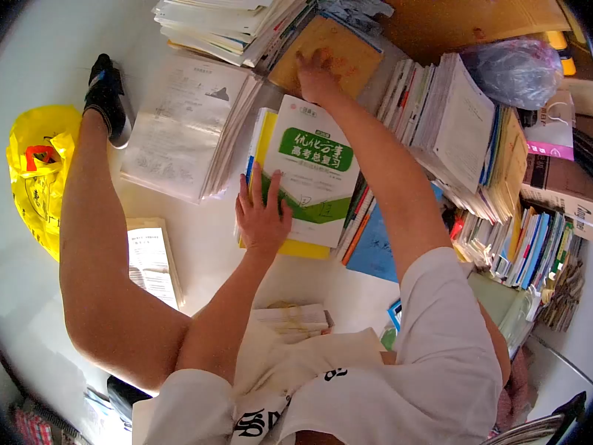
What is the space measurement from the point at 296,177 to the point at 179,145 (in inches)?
9.73

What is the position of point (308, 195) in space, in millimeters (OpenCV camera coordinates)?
(27, -57, 484)

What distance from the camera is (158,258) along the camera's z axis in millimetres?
478

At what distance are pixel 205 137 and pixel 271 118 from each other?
0.138 metres

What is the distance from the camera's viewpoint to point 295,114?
436 millimetres

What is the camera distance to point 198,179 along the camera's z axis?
15.80 inches

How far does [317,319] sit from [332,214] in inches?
11.70

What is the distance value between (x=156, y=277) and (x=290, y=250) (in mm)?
360

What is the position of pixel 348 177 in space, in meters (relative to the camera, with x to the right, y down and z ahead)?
(0.120, -0.103, 0.505)

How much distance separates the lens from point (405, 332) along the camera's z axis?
0.230 metres

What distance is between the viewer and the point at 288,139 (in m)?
0.448

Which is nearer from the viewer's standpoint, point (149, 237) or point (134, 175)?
point (134, 175)

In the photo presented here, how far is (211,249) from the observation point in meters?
0.524

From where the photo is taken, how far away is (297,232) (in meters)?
0.495

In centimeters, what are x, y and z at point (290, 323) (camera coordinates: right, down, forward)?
(-1.6, 26.2, 55.2)

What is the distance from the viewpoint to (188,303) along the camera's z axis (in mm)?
541

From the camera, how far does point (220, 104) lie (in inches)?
14.74

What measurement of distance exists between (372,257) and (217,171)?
411 mm

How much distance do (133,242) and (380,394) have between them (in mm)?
570
